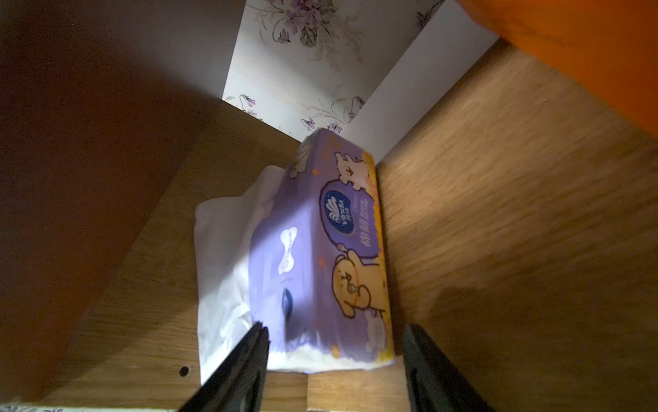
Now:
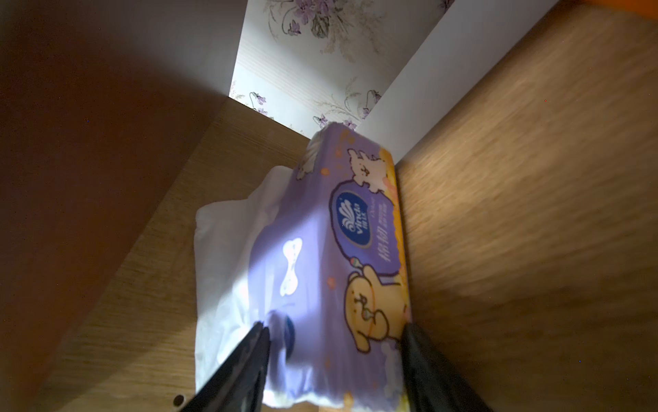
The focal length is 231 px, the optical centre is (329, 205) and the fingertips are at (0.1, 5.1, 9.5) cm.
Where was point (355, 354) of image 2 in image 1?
[342, 318]
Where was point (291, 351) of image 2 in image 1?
[289, 315]
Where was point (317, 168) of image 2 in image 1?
[309, 168]
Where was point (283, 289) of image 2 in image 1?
[281, 268]
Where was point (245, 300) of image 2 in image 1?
[245, 281]
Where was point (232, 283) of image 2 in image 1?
[232, 267]
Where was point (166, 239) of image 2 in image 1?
[167, 231]
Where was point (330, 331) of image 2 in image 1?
[321, 301]
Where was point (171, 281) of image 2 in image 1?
[174, 268]
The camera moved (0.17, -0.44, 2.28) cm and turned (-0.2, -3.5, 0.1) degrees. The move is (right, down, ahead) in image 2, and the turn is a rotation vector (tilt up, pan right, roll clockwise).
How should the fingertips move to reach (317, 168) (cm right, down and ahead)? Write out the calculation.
Same point in image 1: (309, 168)
Lens distortion: small
Without the rotation = (309, 168) rotated by (0.2, 3.5, -0.1) degrees = (323, 167)
Parallax in x = 323 − 317 = 6 px, too small to triangulate
Depth ≈ 11.6 cm
Right of the camera ≈ -0.6 cm
Down from the camera ≈ -1.7 cm
Offset = (right, down, depth) − fingertips = (-0.6, -1.7, 11.6) − (0.1, 5.1, 9.5) = (-0.7, -6.8, 2.1) cm
If I closed now, would that point be between the fingertips? no
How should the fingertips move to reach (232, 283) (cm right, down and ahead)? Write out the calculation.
Same point in image 1: (232, 267)
Lens distortion: small
Without the rotation = (232, 267) rotated by (0.2, 3.5, -0.1) degrees = (248, 265)
Parallax in y = 265 − 283 = -18 px
Pixels from centre = 265 − 205 = 60 px
Depth = (focal length × move down − pixels from centre × move ahead) ÷ parallax = (231 × (-0.44) − 60 × 2.28) ÷ (-18) = (-101.64 − 136.8) ÷ (-18) = -238.44 ÷ (-18) = 13.2 cm
Right of the camera ≈ -5.6 cm
Down from the camera ≈ 4.2 cm
Offset = (right, down, depth) − fingertips = (-5.6, 4.2, 13.2) − (0.1, 5.1, 9.5) = (-5.7, -0.9, 3.7) cm
If I closed now, would that point be between the fingertips? no
